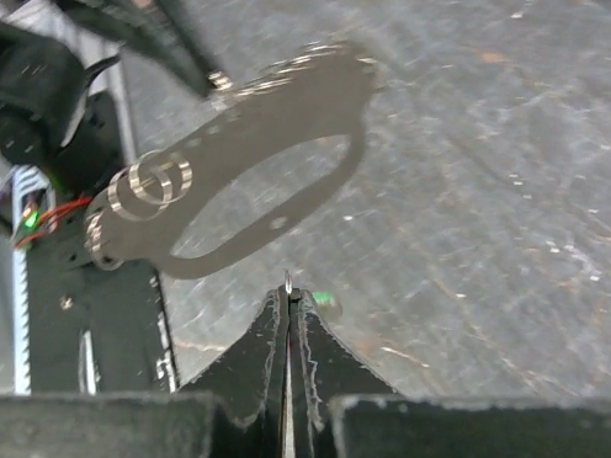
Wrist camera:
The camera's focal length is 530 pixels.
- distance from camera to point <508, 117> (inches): 17.4
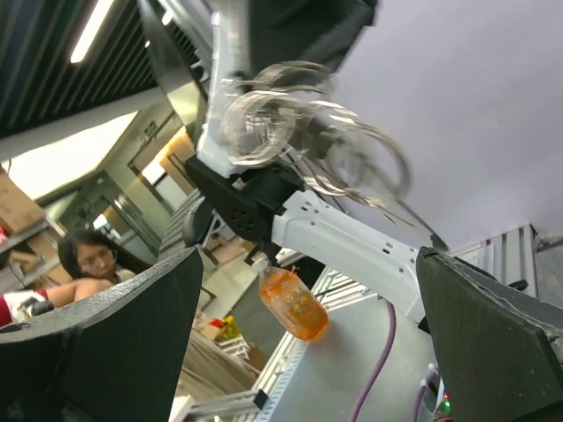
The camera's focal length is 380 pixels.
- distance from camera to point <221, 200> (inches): 17.8
